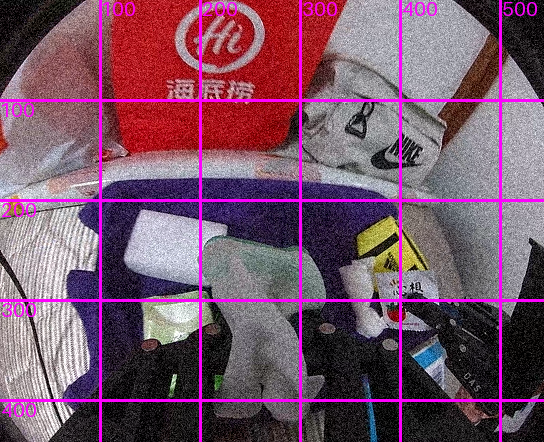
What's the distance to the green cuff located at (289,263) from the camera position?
0.098 metres
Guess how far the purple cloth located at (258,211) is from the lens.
0.217 metres
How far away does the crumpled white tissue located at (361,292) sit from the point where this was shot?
0.200 metres
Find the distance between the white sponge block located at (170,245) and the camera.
0.150 metres
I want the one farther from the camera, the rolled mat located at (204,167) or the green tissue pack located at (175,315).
the rolled mat
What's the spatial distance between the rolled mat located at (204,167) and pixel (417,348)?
0.289 metres
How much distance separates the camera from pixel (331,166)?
0.290 metres
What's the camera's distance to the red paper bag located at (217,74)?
0.165 metres
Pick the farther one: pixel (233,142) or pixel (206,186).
pixel (233,142)
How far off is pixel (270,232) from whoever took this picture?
0.220 metres
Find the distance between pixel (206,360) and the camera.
0.060 metres
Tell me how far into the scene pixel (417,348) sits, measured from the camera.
0.151 metres
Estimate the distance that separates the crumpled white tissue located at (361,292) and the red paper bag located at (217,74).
0.274 metres
